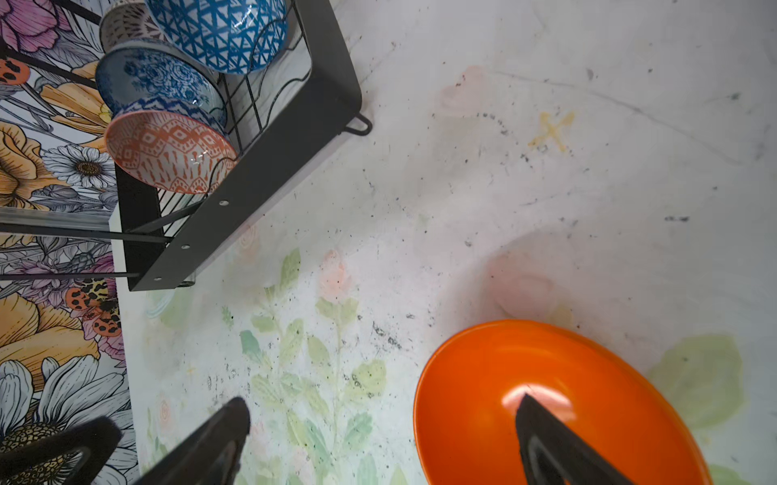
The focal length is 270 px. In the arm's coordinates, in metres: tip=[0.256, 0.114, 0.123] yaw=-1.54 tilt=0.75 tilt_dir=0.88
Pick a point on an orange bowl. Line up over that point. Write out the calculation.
Orange bowl: pixel (506, 359)
Going straight down, the gripper lands at: (441, 358)
Gap right in the image ≈ 0.027 m
Gap up in the image ≈ -0.003 m
Image right, in the arm's axes = (cos(yaw), sin(yaw)) = (cos(-1.54), sin(-1.54)) = (0.031, -1.000)
Image up, in the arm's axes = (-sin(yaw), cos(yaw)) = (1.000, 0.031)
Move = gap right × image right + gap up × image up = 0.027 × (0.031, -1.000) + (-0.003) × (1.000, 0.031) = (-0.002, -0.027) m
Target = tip + move = (0.256, 0.114) + (-0.002, -0.027) = (0.254, 0.087) m
Length of the move = √((-0.002)² + (-0.027)²) = 0.027 m
Lined up already (within 0.02 m)? 0.027 ≥ 0.02, so no
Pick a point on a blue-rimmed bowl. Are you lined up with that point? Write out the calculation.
Blue-rimmed bowl: pixel (144, 68)
Going straight down, the gripper lands at: (441, 358)
Gap right in the image ≈ -0.342 m
Gap up in the image ≈ 0.255 m
Image right, in the arm's axes = (cos(yaw), sin(yaw)) = (cos(-1.54), sin(-1.54)) = (0.031, -1.000)
Image up, in the arm's axes = (-sin(yaw), cos(yaw)) = (1.000, 0.031)
Move = gap right × image right + gap up × image up = -0.342 × (0.031, -1.000) + 0.255 × (1.000, 0.031) = (0.244, 0.350) m
Target = tip + move = (0.256, 0.114) + (0.244, 0.350) = (0.500, 0.464) m
Length of the move = √(0.244² + 0.350²) = 0.427 m
Lined up (within 0.02 m)? 0.427 ≥ 0.02, so no
